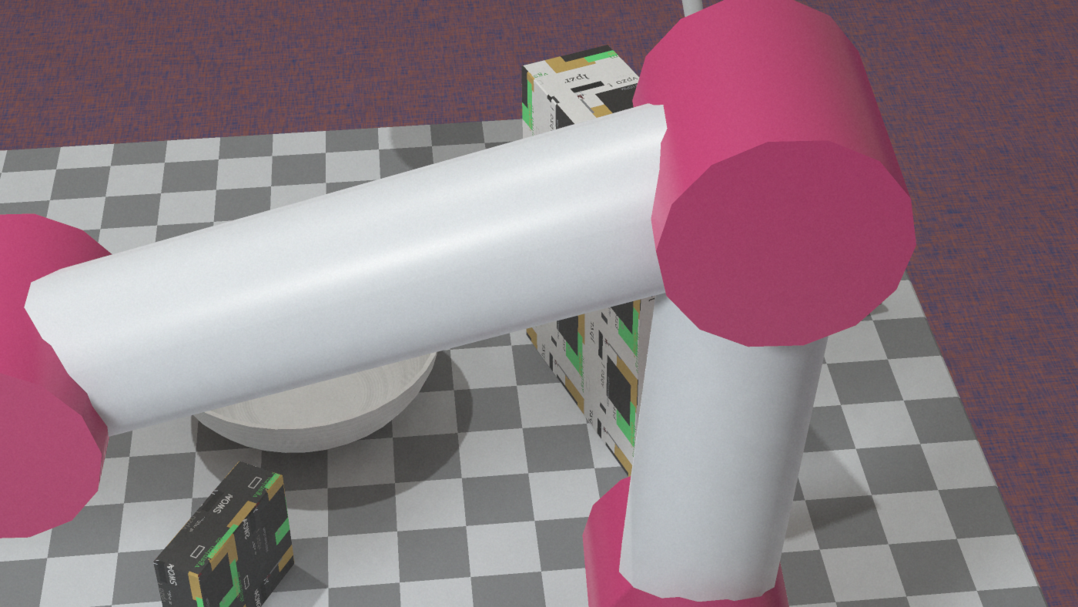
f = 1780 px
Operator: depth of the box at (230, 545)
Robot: Around 0.953 metres
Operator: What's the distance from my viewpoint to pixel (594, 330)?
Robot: Around 1.071 metres
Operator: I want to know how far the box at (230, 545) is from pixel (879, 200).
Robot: Around 0.454 metres
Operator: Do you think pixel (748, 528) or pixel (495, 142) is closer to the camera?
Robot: Pixel (748, 528)
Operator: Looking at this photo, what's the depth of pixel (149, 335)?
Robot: Around 0.711 metres
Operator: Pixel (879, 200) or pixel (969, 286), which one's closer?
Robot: Pixel (879, 200)
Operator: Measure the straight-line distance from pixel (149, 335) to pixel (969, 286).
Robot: Around 1.959 metres
